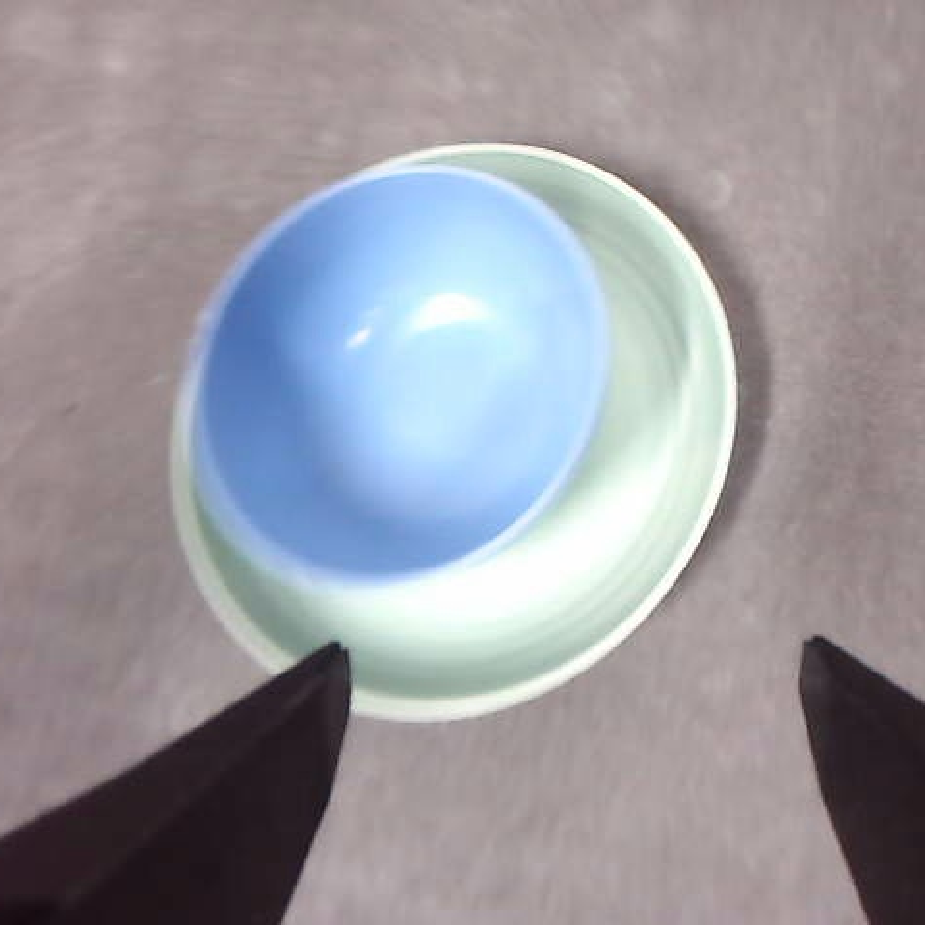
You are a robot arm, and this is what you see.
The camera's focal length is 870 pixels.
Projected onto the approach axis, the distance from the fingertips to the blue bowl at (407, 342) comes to 23cm.
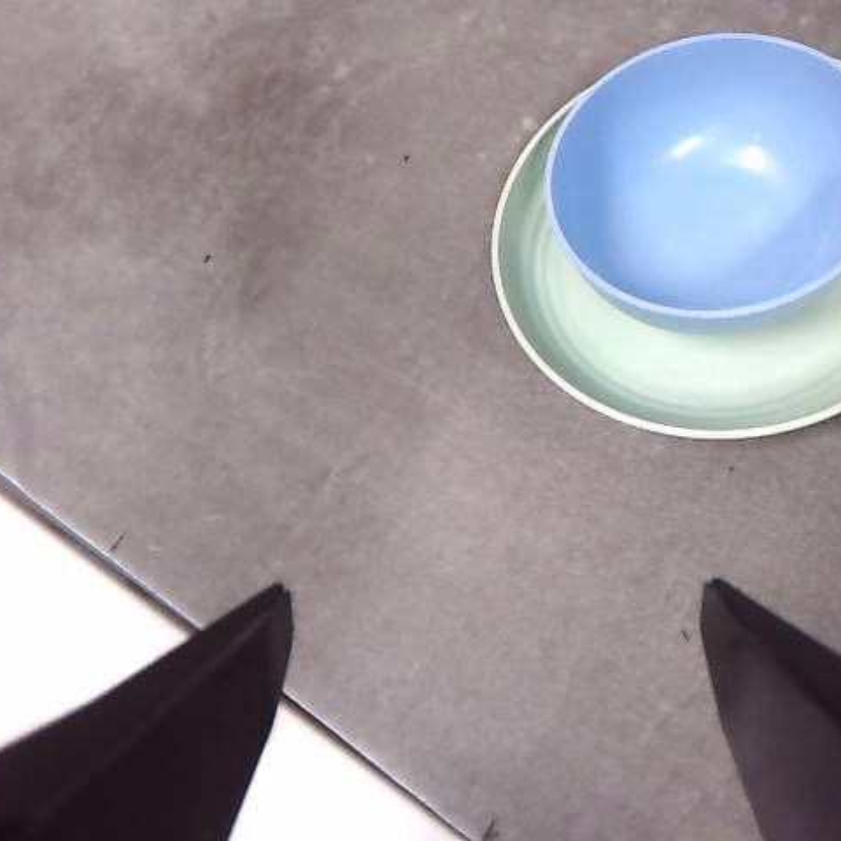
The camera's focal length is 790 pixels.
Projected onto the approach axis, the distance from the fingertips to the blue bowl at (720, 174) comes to 30cm.
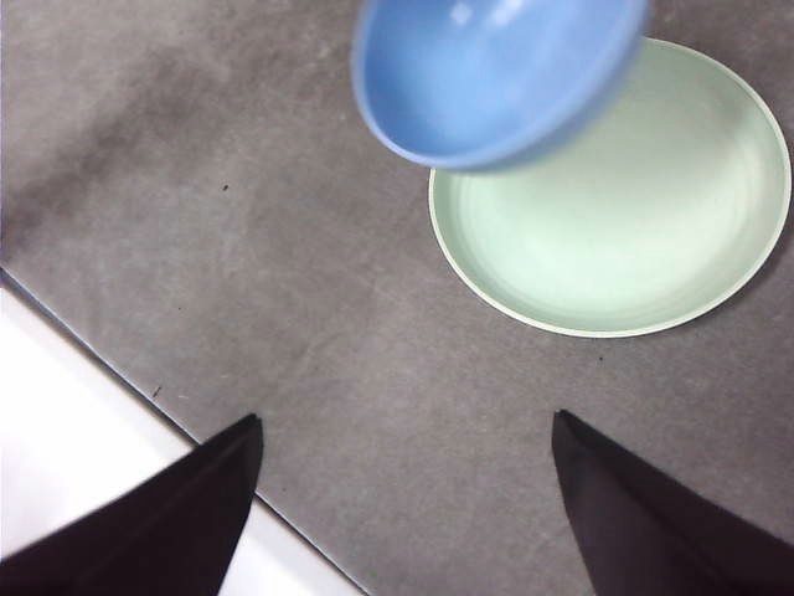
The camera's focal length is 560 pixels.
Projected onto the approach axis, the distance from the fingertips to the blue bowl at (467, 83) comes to 23cm.
